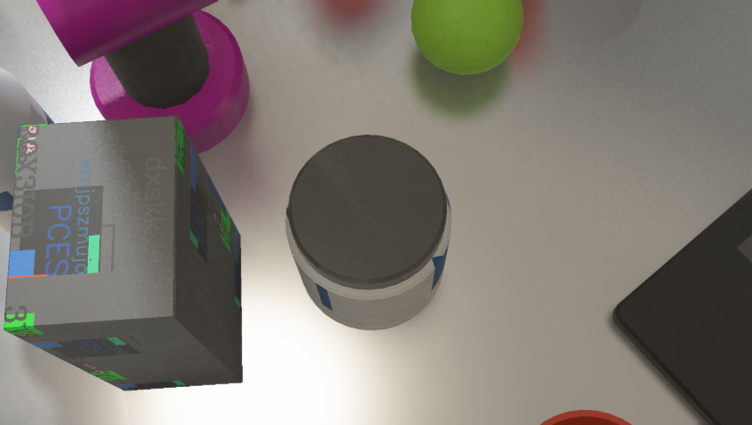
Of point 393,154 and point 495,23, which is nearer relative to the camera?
point 393,154

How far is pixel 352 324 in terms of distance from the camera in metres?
0.508

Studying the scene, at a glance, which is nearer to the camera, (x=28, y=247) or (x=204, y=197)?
(x=28, y=247)

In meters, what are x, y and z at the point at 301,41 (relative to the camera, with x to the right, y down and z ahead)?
(-0.049, -0.113, 0.588)

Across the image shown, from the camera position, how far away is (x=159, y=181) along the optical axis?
0.373m

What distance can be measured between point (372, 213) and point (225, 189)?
145 millimetres

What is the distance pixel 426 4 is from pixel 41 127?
24.6 cm

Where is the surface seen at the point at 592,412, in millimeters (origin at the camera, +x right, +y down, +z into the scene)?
(101, 94, 418)

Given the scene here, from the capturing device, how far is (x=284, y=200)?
1.807 feet

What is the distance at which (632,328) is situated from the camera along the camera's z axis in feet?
1.667

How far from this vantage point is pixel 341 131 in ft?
1.856

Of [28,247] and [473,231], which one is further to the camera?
[473,231]

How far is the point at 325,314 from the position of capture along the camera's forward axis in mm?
519

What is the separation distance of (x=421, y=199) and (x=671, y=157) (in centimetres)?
19.8

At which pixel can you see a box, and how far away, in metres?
(124, 255), 0.363 metres

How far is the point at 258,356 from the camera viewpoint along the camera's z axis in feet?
1.702

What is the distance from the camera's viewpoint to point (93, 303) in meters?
0.356

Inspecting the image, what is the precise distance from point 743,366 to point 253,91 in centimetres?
33.7
